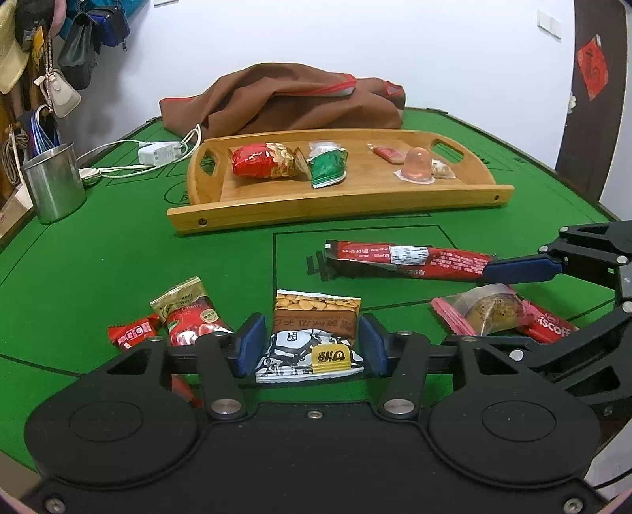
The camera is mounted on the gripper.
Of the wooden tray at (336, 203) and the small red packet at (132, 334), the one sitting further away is the wooden tray.
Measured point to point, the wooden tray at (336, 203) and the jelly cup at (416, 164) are 13.4 centimeters apart.
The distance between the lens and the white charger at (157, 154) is 40.2 centimeters.
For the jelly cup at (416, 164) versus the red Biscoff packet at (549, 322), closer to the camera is the red Biscoff packet.
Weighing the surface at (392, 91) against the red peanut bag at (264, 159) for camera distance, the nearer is the red peanut bag at (264, 159).
